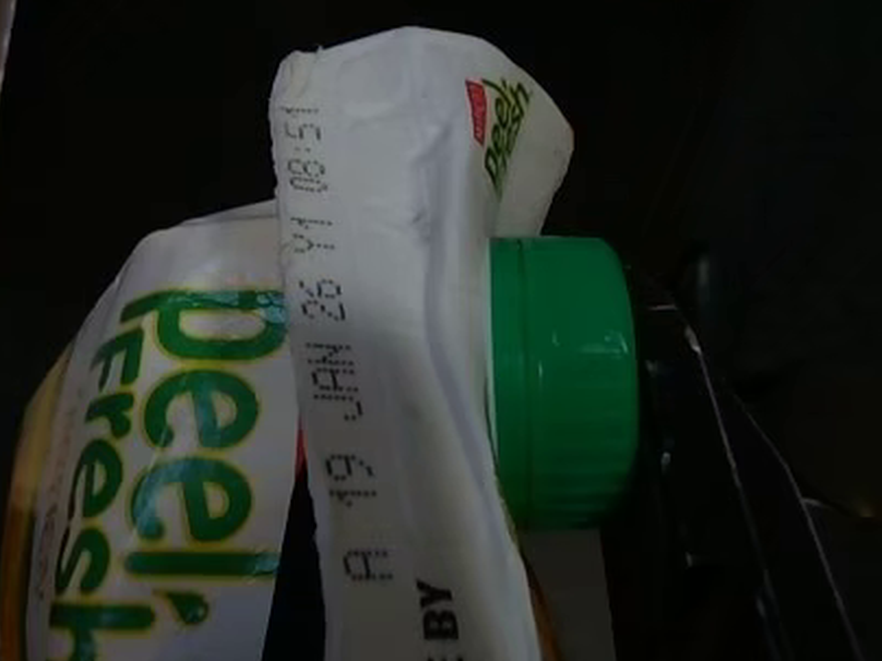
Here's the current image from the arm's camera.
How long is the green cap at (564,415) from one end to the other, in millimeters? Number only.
25
